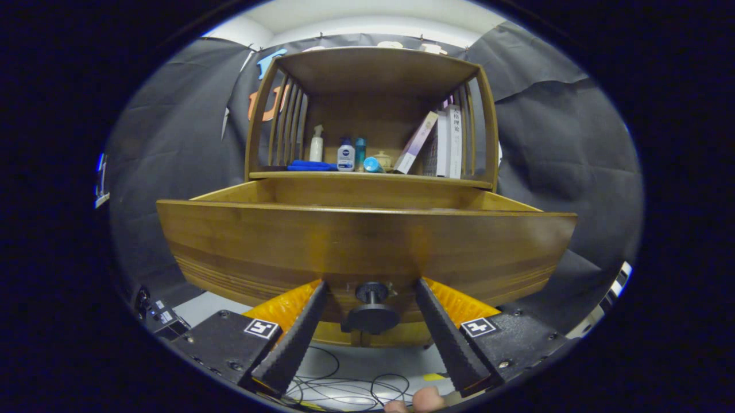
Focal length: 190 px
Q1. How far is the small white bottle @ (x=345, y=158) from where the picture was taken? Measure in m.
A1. About 0.629 m.

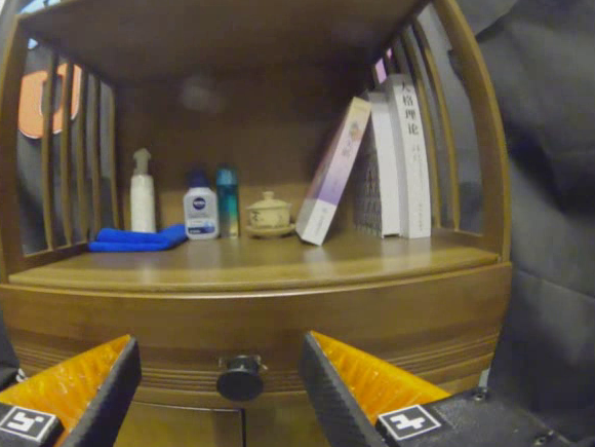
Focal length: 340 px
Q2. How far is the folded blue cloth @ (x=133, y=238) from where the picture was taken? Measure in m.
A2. About 0.470 m.

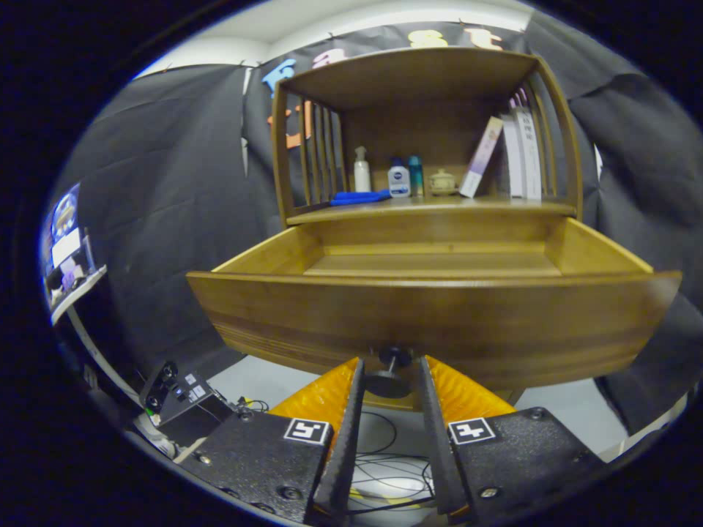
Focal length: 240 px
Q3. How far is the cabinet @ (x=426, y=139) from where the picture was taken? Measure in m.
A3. About 0.599 m.

